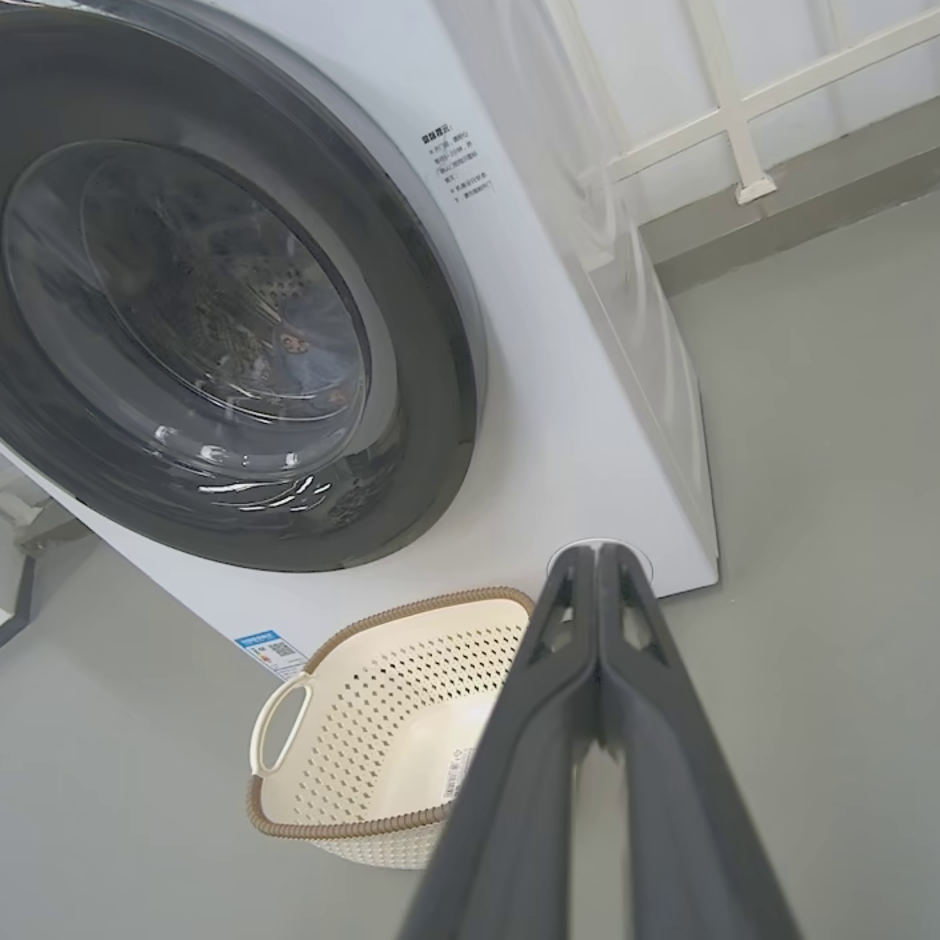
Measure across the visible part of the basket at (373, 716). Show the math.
Physical size ≈ 22.5 cm
Edge pixels: (319, 846), (423, 600)
Apparent size = √((423 − 319)² + (846 − 600)²) = 267 px
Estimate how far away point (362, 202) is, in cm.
37.3
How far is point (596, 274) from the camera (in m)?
0.507
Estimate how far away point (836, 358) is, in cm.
83.1
